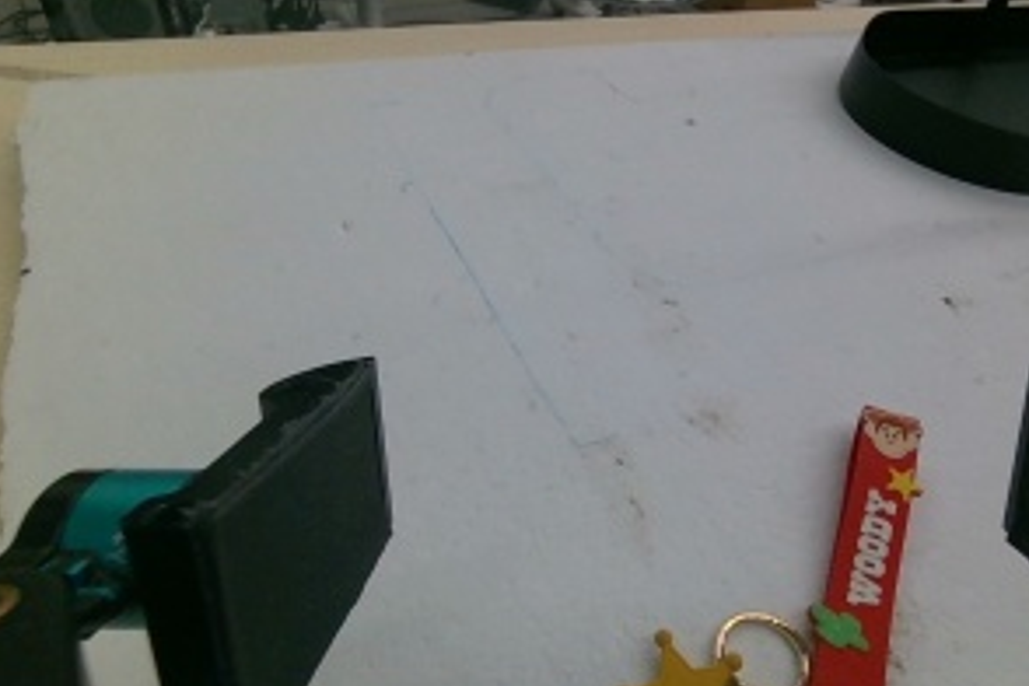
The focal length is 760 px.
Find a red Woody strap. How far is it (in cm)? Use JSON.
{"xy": [852, 614], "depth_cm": 18.3}
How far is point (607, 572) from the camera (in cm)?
18.9
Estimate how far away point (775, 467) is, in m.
0.222
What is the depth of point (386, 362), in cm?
22.9
